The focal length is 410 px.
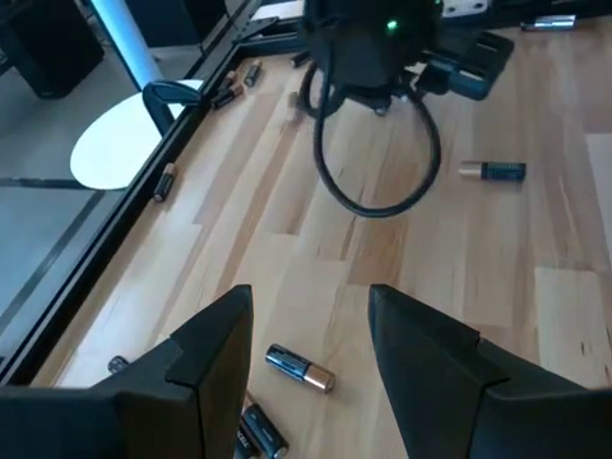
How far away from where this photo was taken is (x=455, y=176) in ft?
1.196

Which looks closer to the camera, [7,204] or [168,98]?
[168,98]

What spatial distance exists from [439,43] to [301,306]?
23.9cm

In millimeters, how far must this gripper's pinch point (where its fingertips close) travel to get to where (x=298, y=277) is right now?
223

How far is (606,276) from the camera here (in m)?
0.277

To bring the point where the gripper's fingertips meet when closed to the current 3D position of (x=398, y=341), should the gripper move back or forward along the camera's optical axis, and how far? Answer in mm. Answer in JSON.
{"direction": "back", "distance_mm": 22}

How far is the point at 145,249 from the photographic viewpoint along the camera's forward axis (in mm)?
393

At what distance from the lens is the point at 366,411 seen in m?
0.254

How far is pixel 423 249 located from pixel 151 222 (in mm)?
269

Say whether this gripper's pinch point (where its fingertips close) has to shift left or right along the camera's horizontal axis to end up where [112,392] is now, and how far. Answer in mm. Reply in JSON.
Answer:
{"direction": "left", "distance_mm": 19}

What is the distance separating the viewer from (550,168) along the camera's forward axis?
34.5 cm

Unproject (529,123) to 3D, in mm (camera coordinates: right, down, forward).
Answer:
(201, -96, 385)

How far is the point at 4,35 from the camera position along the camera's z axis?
2.654 metres

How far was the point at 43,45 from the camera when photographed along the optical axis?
9.207ft

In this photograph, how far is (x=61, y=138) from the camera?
8.455ft

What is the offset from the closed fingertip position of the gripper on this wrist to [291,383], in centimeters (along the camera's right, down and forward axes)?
(-1.3, 8.3, 16.6)

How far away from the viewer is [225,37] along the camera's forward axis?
289.0cm

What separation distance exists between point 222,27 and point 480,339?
3.349m

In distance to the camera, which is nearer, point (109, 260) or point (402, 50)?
point (402, 50)

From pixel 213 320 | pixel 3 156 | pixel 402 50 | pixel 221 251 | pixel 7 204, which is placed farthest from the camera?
pixel 3 156

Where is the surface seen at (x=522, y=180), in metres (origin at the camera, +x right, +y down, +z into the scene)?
(0.174, -0.040, 0.344)

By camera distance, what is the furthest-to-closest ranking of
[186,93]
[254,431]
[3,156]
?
[3,156] > [186,93] > [254,431]

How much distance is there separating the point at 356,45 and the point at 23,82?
4.139m

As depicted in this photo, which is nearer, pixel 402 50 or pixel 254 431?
pixel 254 431

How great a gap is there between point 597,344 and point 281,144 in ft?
1.069

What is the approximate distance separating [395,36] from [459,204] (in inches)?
5.80

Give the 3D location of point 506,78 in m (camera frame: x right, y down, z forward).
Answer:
(0.205, -0.155, 0.436)
